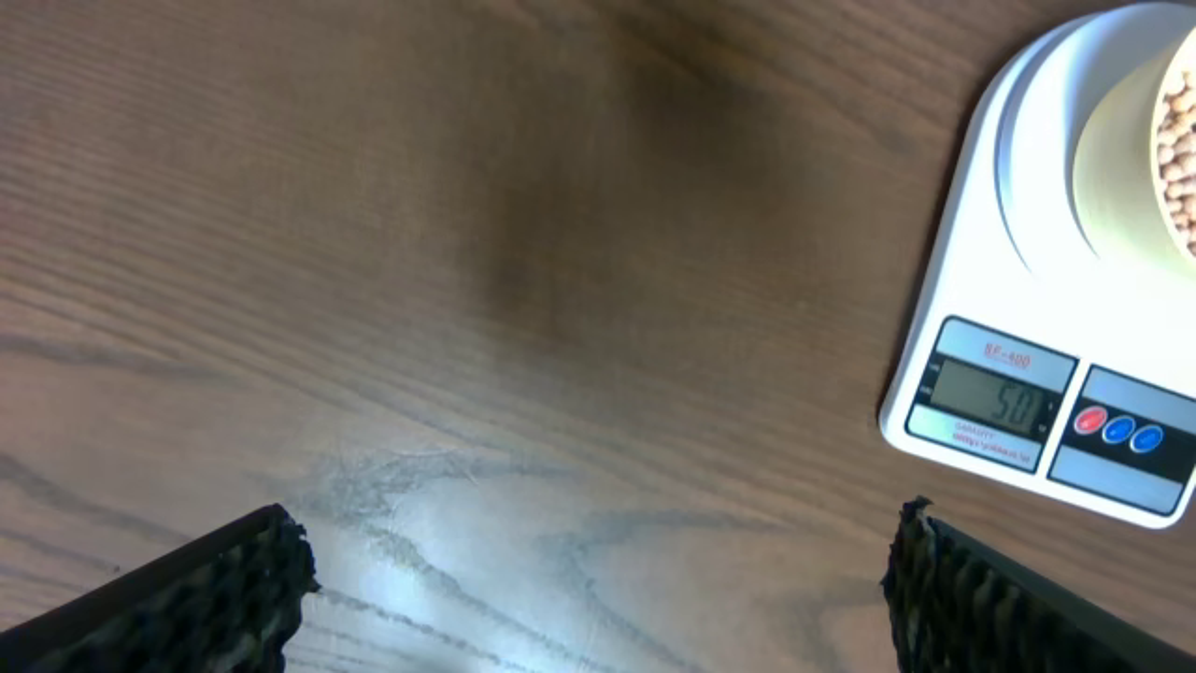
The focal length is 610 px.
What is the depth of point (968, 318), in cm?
26.0
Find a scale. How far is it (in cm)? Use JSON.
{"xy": [1039, 399], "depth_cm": 26.6}
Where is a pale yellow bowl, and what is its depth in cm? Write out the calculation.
Position in the image: (1135, 240)
Opposite edges: (1134, 71), (1134, 270)
Size in the image = 270 - 71 = 199 px
Real size ~ 7.6 cm
Depth = focal length * real size / size in the image = 610 * 7.6 / 199 = 23.3 cm
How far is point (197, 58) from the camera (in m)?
0.247
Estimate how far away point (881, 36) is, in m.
0.281
